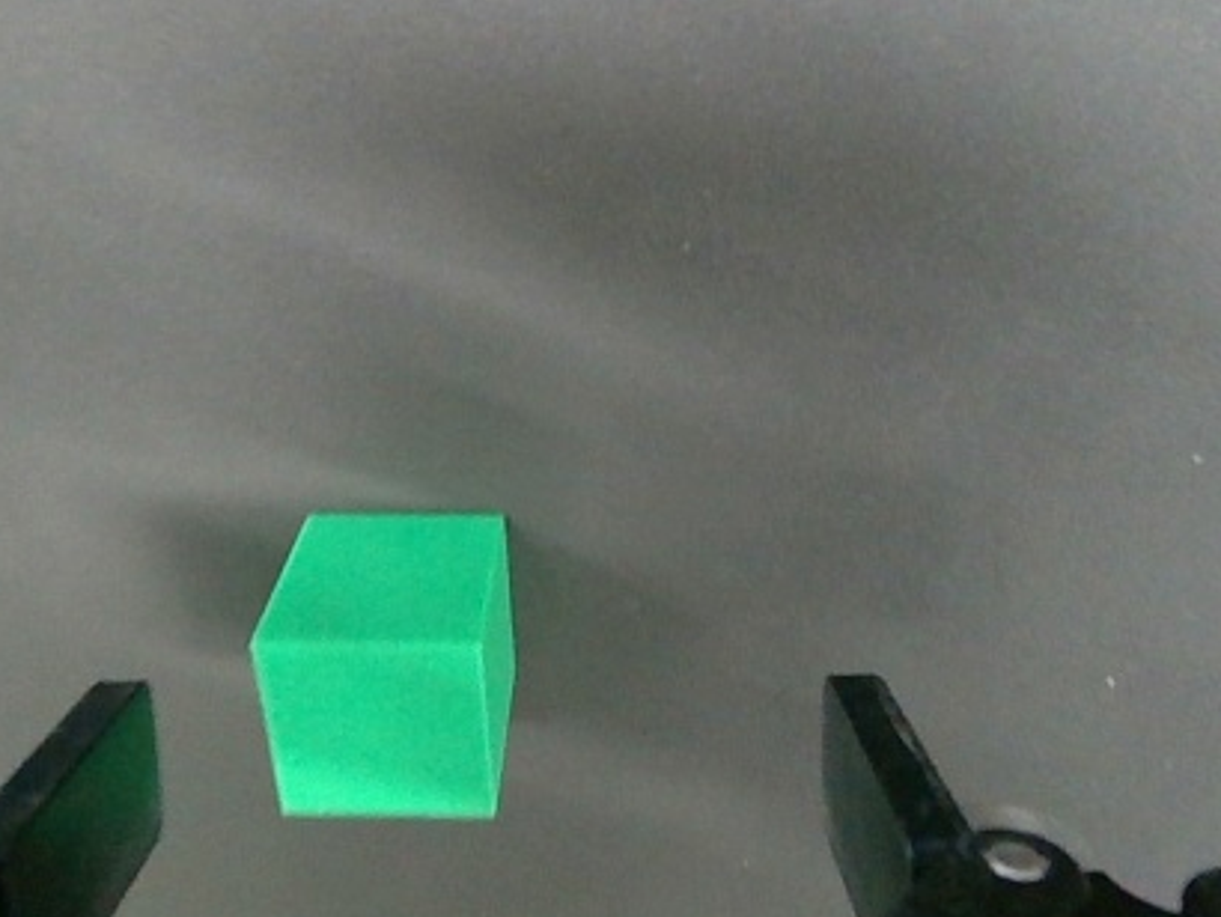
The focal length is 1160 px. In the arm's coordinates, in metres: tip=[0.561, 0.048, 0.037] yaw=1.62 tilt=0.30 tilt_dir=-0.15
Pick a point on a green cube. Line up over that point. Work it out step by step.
Green cube: at (388, 668)
Where the gripper would land: (505, 679)
Error right in the picture ≈ -0.017 m
Error up in the picture ≈ 0.007 m
Picture right, in the arm's axes = (cos(yaw), sin(yaw)) = (cos(1.62), sin(1.62)) = (-0.049, 0.999)
Picture up, in the arm's axes = (-sin(yaw), cos(yaw)) = (-0.999, -0.049)
Move = error right * picture right + error up * picture up = -0.017 * (-0.049, 0.999) + 0.007 * (-0.999, -0.049) = (-0.006, -0.017) m
New position = tip + move = (0.561, 0.048) + (-0.006, -0.017) = (0.555, 0.031) m
Length of the move = sqrt((-0.006)^2 + (-0.017)^2) = 0.018 m
Lined up before moving (within 0.02 m)? 0.018 < 0.02, so yes
